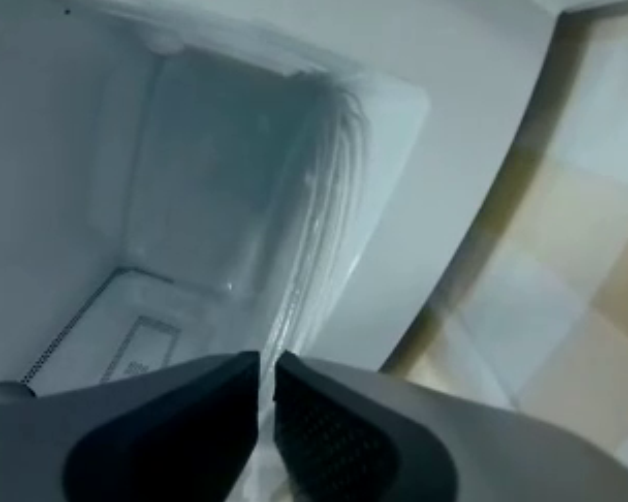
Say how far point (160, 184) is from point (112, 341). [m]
0.178
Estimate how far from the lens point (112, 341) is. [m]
0.281
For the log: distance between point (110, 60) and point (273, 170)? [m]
0.182
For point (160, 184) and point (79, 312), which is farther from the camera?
point (160, 184)
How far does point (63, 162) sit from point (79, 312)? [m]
0.163
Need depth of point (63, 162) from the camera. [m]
0.187
